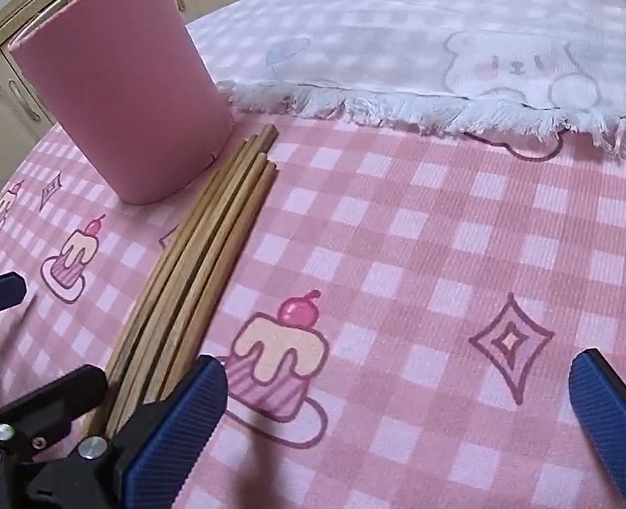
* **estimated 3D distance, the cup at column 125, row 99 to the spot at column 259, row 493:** 161 mm
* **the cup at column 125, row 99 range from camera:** 168 mm
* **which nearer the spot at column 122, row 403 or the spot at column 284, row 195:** the spot at column 122, row 403
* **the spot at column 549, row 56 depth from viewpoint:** 175 mm
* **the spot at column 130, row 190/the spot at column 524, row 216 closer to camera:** the spot at column 524, row 216
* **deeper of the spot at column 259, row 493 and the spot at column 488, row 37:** the spot at column 488, row 37
